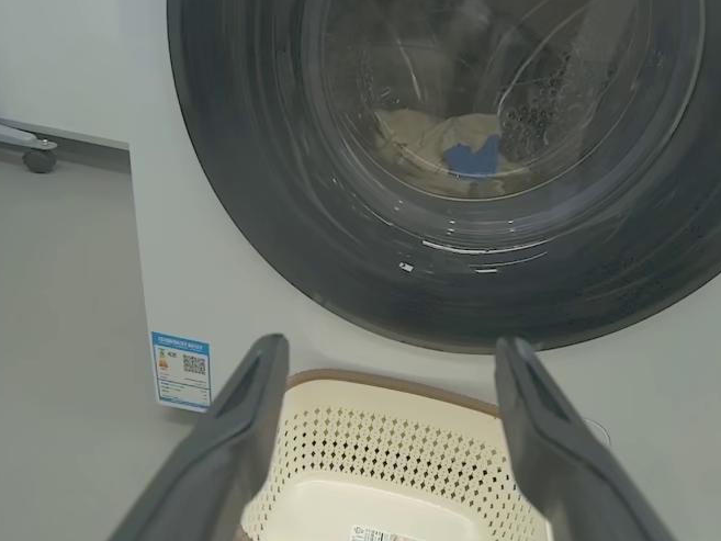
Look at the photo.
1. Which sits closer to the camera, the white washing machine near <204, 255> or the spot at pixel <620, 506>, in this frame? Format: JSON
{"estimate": "spot at pixel <620, 506>"}
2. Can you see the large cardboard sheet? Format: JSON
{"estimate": false}
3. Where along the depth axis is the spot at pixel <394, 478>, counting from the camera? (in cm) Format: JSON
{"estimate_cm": 61.3}
